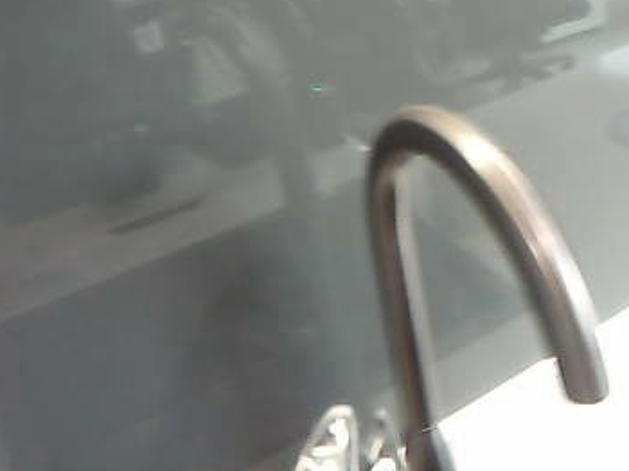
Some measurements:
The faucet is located 26.8 cm from the end effector's fingertips.
